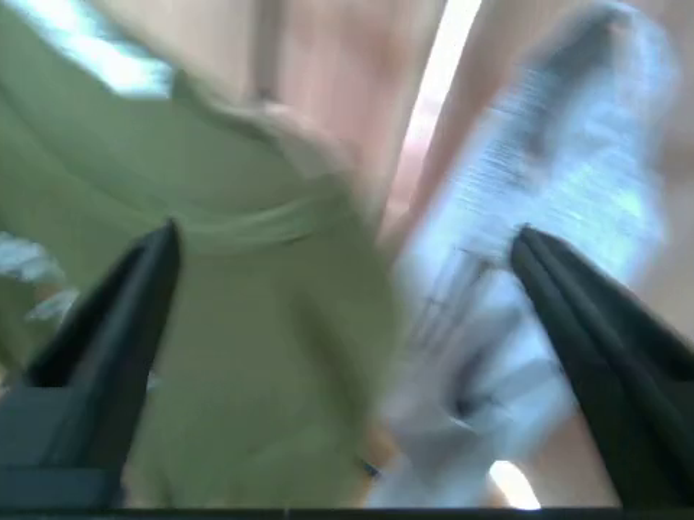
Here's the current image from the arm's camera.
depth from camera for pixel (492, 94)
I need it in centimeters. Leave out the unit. 67.4
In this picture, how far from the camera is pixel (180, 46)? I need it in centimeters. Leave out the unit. 91.2
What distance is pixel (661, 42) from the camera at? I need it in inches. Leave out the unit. 19.8
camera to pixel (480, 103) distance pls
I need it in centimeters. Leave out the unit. 68.6
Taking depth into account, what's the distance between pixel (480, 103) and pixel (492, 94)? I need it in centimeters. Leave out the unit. 1.9
